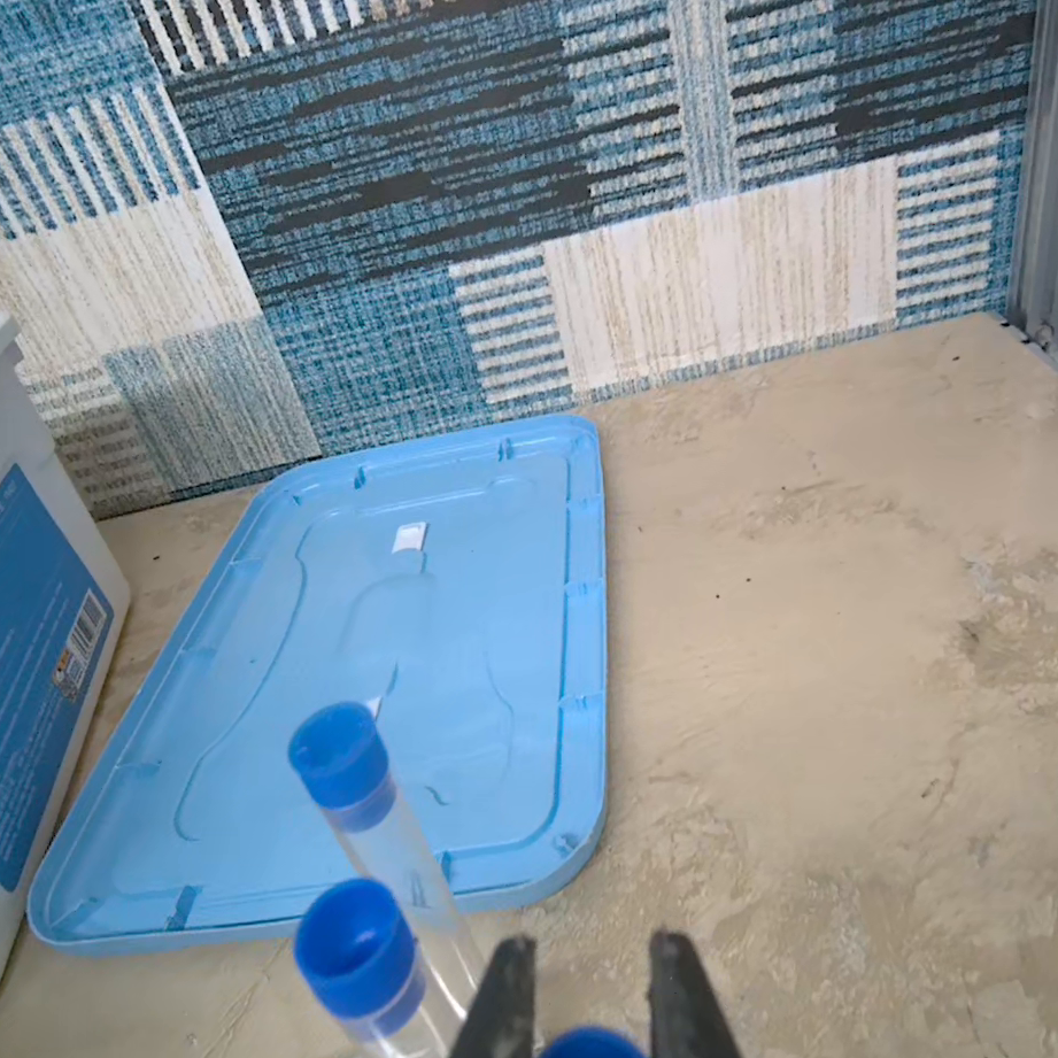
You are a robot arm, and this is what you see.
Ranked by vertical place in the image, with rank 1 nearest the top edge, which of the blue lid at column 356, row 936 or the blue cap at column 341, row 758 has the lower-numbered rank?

the blue cap

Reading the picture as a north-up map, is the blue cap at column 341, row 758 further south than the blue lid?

no

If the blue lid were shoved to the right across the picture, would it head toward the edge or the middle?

the middle

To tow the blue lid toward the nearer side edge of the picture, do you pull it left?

yes

